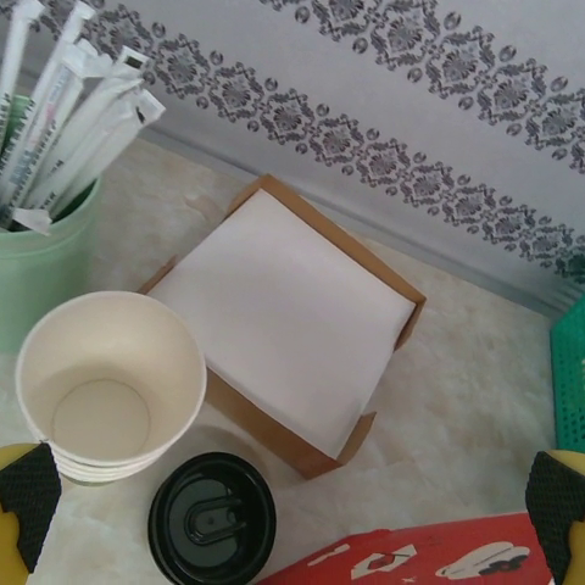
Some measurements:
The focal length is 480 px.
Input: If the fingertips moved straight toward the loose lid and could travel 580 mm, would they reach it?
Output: Yes.
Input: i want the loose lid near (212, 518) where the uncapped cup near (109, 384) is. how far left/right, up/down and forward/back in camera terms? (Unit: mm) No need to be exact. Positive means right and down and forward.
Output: -68, -100, -17
